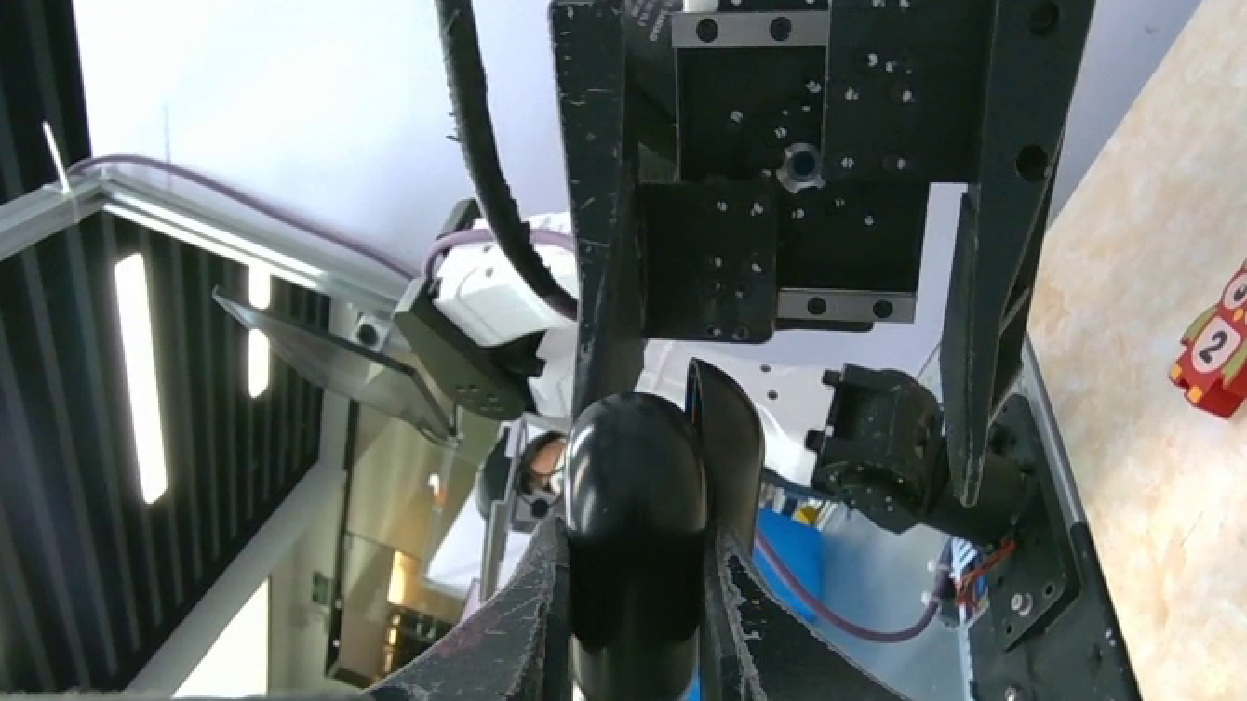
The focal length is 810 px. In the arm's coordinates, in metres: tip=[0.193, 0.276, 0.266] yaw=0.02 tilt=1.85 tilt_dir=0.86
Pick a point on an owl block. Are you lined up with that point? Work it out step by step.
Owl block: at (1242, 337)
Spot straight below the gripper: right of the image
Gap right in the image ≈ 0.143 m (measured in the arm's xy plane; from this camera angle, the point appears left of the landing spot)
Gap up in the image ≈ 0.221 m
Image right, in the arm's axes = (cos(yaw), sin(yaw)) = (cos(0.02), sin(0.02)) = (1.000, 0.020)
Image up, in the arm's axes = (-sin(yaw), cos(yaw)) = (-0.020, 1.000)
Move = gap right * image right + gap up * image up = 0.143 * (1.000, 0.020) + 0.221 * (-0.020, 1.000) = (0.139, 0.224) m
Target = tip + move = (0.193, 0.276) + (0.139, 0.224) = (0.332, 0.500) m
Length of the move = sqrt(0.139^2 + 0.224^2) = 0.264 m
Lined up (within 0.02 m)? 0.264 >= 0.02, so no
